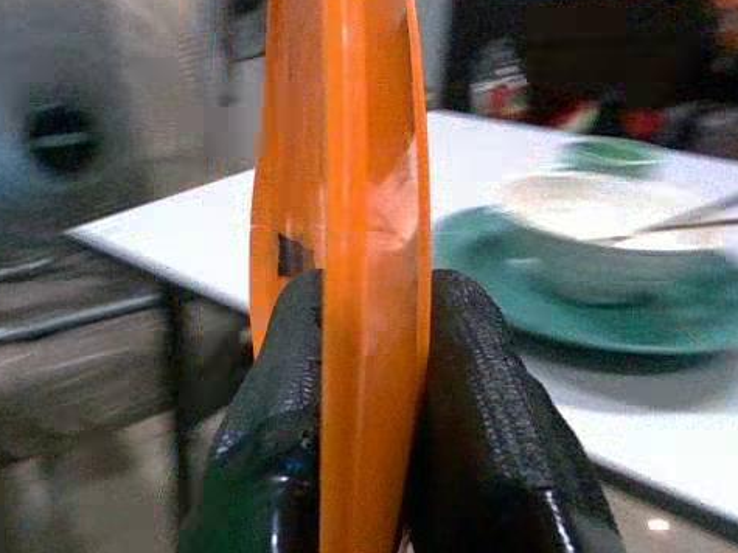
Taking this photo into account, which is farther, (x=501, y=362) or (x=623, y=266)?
(x=623, y=266)

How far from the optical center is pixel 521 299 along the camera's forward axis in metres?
0.434

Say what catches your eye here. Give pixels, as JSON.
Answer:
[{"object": "orange round plate", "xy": [342, 163]}]

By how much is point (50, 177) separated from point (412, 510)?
0.910 meters

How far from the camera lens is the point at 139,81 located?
0.895m

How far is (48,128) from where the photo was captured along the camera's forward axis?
0.827 m

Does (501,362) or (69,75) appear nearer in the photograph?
(501,362)

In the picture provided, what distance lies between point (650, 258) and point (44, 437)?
0.804 meters

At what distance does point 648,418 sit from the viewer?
0.372 meters

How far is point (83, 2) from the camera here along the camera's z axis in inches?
32.88

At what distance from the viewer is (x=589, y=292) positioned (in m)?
0.420

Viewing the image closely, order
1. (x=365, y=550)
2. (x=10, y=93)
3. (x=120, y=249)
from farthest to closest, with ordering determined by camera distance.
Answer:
1. (x=10, y=93)
2. (x=120, y=249)
3. (x=365, y=550)

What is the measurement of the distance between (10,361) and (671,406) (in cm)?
78.4

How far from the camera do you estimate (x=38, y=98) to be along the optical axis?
81.7 cm

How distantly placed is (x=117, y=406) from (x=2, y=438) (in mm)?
165

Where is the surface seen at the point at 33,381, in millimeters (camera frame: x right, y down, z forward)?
(-441, 138, 811)

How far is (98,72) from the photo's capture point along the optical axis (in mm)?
852

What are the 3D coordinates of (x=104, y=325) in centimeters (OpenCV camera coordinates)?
(-37.2, 6.9, 87.3)
